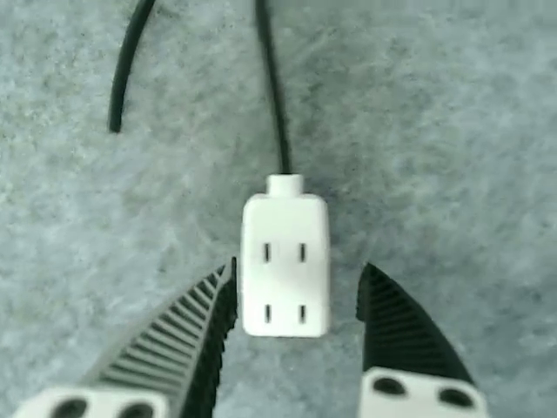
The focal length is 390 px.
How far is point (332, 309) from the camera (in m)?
0.141
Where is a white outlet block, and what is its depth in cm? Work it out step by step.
Pixel: (285, 266)
Endpoints: (284, 336), (286, 174)
Span in pixels = sqrt((286 - 284)^2 + (336 - 174)^2) = 162 px
Physical span: about 5.1 cm
Depth = focal length * physical span / span in pixels = 390 * 5.1 / 162 = 12.3 cm
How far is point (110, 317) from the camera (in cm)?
14.8
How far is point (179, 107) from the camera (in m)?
0.139
